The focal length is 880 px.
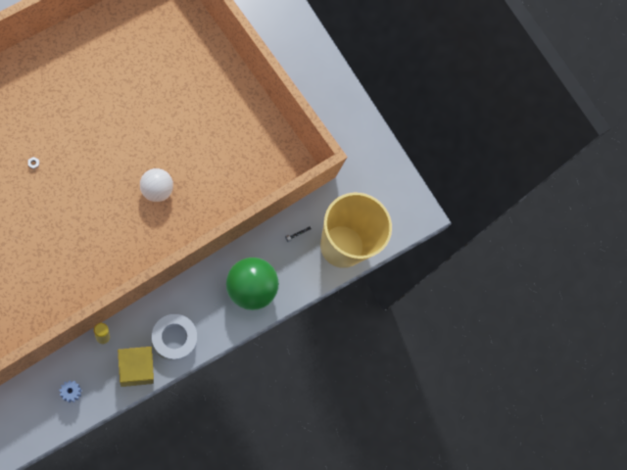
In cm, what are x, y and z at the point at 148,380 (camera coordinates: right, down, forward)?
(-19.7, 17.4, 104.7)

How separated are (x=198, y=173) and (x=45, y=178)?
199 millimetres

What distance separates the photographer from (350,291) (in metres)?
2.142

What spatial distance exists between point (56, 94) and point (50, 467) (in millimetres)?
1039

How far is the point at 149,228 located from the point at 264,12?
14.36 inches

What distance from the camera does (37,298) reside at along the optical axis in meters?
1.086

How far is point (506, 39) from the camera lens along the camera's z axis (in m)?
1.200

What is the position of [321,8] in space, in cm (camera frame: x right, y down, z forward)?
(1.5, -42.3, 164.6)

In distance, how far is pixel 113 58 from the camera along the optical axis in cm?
119.8

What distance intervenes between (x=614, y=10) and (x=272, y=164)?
1.693 metres

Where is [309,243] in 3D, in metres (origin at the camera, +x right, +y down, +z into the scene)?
(-0.006, 0.011, 1.174)

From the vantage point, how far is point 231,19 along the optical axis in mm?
1185

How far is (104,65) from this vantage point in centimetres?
119.3

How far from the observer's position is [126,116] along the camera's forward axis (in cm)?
117.7

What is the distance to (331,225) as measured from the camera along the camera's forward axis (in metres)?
1.167

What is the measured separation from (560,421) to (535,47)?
4.075 feet

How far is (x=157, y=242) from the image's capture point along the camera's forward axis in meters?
1.134
